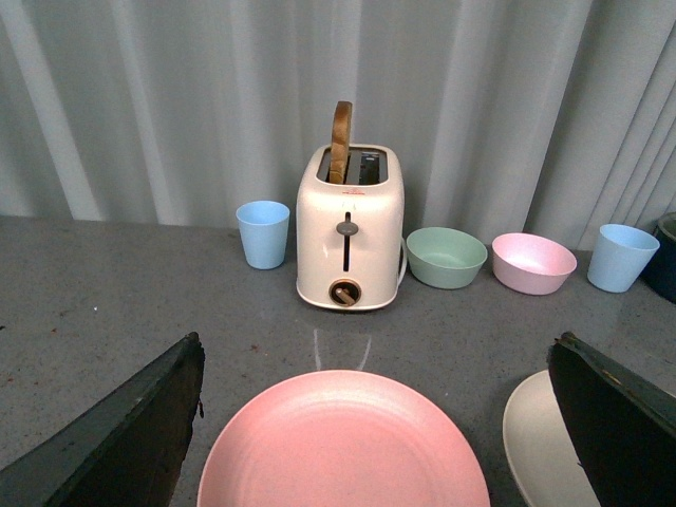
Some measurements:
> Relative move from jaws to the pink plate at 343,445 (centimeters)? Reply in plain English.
0.3 cm to the left, 28.4 cm down and 18.1 cm forward in the hand's frame.
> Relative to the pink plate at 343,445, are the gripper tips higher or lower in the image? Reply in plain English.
In the image, the gripper tips appear higher than the pink plate at 343,445.
